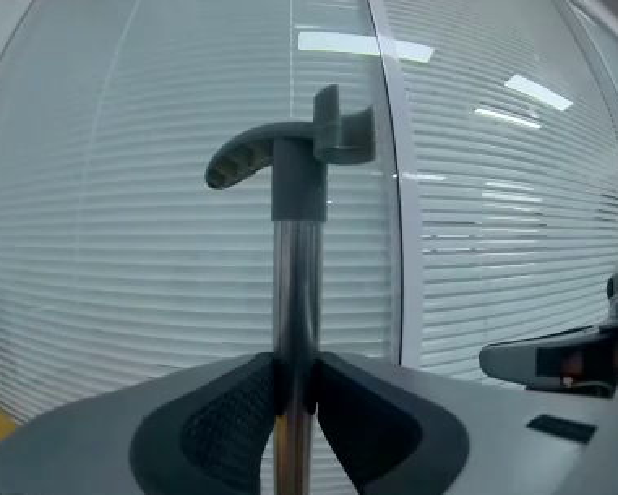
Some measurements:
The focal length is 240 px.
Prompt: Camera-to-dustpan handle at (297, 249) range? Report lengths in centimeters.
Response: Depth: 9 cm.

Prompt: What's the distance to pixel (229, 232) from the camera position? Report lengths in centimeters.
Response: 31 cm.

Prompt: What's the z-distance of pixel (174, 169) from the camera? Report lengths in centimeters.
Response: 31 cm.

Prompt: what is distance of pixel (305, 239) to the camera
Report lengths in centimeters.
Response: It's about 9 cm away.

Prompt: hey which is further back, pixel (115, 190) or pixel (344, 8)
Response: Pixel (344, 8) is the farther one.

